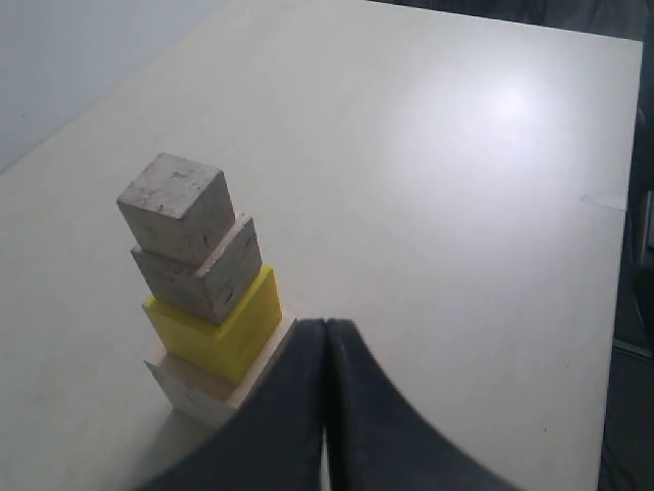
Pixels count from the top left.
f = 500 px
Is pixel (x=42, y=269) less than 33 cm away from where the picture was taken? (yes/no)
No.

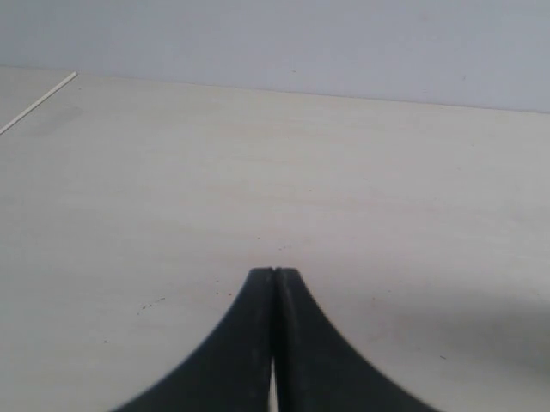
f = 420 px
Is pixel (x=193, y=110) less than 77 cm away from where the picture was taken? (yes/no)
Yes.

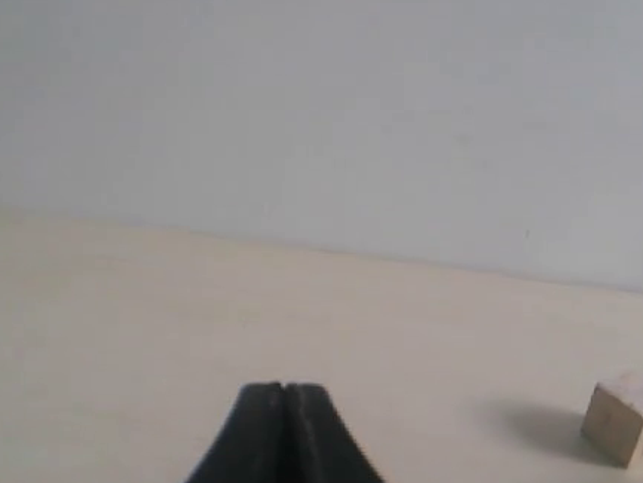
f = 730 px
Is pixel (x=461, y=210) less than 110 cm away from where the picture was taken? (yes/no)
Yes.

